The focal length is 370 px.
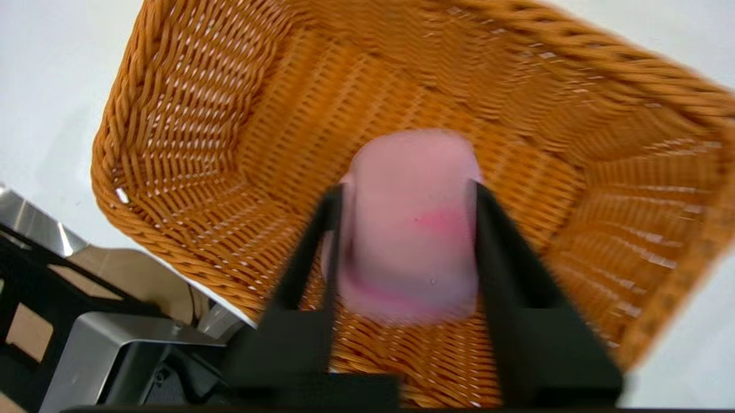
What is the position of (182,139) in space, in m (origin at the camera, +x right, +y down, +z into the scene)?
(-0.120, -0.045, 0.239)

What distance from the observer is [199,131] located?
0.248 metres

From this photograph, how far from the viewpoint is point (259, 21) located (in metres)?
0.243

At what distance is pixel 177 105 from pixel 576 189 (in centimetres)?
26.0

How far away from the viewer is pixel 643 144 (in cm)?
19.7

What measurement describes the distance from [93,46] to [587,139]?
0.384m

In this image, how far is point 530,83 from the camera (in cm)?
20.4

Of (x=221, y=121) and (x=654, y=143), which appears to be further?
(x=221, y=121)

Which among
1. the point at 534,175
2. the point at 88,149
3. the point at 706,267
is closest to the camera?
the point at 706,267

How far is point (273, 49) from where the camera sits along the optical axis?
0.266 meters

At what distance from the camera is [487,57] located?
0.666 feet

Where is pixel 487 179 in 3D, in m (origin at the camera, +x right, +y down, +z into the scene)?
(0.082, -0.020, 0.254)

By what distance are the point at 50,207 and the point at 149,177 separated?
0.588ft

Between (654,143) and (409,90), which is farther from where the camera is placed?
(409,90)

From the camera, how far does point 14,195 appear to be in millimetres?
329

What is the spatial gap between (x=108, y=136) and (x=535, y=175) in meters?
0.259

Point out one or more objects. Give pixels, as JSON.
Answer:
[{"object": "peach", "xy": [410, 229]}]

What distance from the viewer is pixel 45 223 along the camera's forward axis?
0.321 meters
